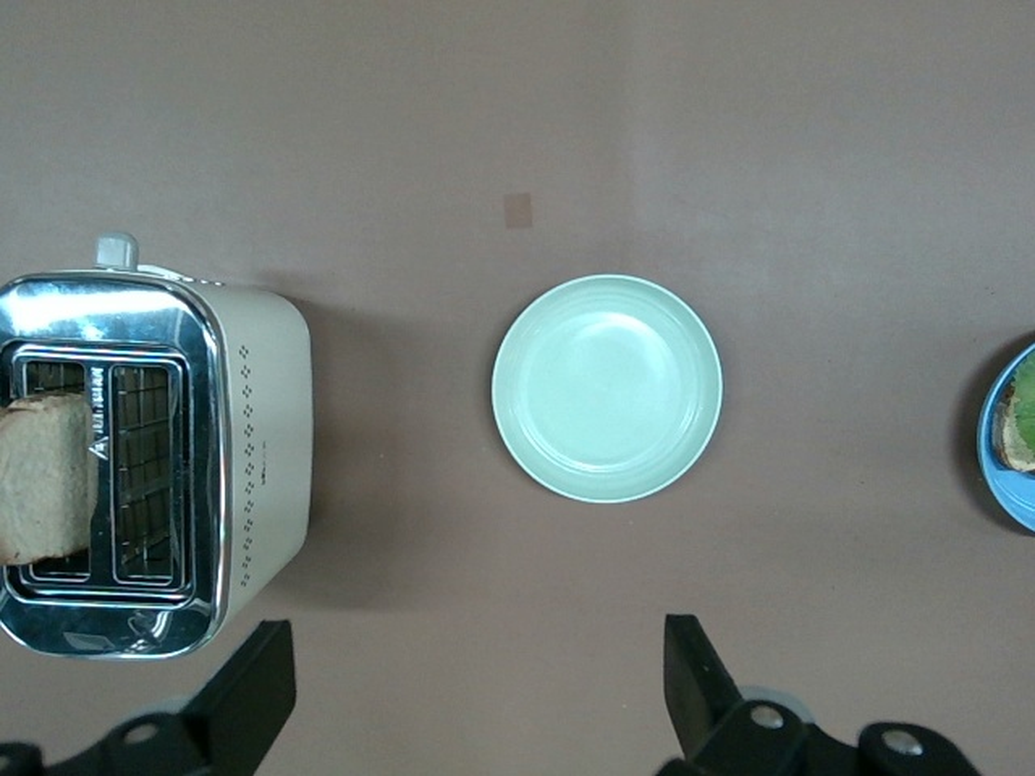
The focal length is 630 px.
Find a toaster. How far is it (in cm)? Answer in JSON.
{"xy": [191, 371], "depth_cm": 38.0}
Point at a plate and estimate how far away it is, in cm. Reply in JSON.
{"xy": [608, 372], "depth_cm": 55.5}
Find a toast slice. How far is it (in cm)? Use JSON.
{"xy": [49, 464], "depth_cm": 37.8}
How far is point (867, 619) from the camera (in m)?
0.589
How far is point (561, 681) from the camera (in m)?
0.595
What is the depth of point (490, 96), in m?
0.537
